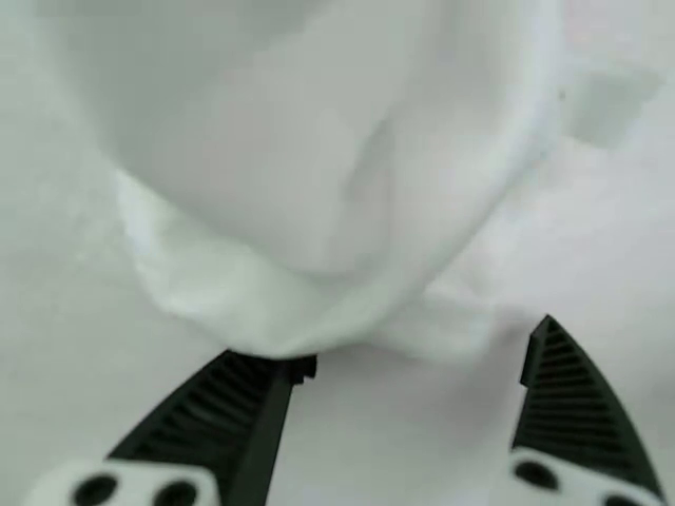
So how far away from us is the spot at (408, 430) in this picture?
I'd say 151 mm.
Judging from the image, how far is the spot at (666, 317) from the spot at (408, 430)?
The distance is about 81 mm.
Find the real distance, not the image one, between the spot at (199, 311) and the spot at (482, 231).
It's about 83 mm.
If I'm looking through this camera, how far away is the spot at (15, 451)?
It's 149 mm away.
